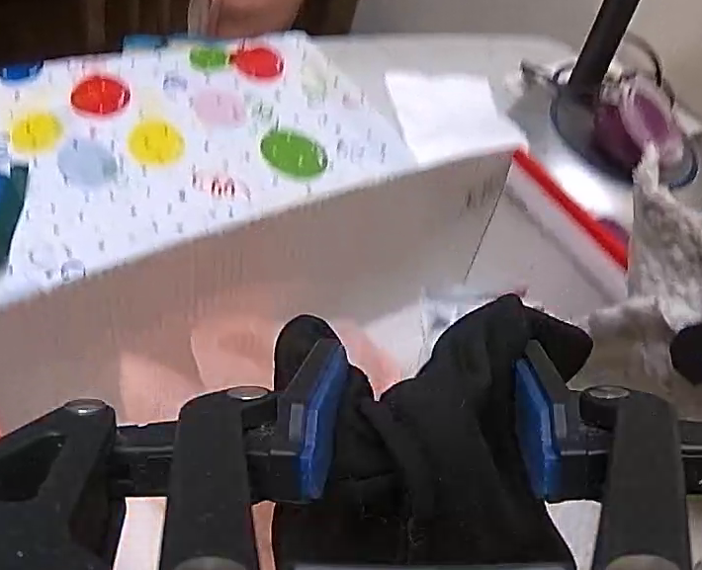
Is the spot at pixel (x=193, y=532) or the spot at pixel (x=472, y=271) the nearer one?
The spot at pixel (x=193, y=532).
Which one's nearer, the spot at pixel (x=679, y=482) or the spot at pixel (x=281, y=442)?
The spot at pixel (x=679, y=482).
Which is farther away in this picture, the spot at pixel (x=468, y=157) or the spot at pixel (x=236, y=89)?
The spot at pixel (x=236, y=89).
What's the z-distance of the spot at pixel (x=235, y=275) from the camera, in centimeters?
31.0 cm.
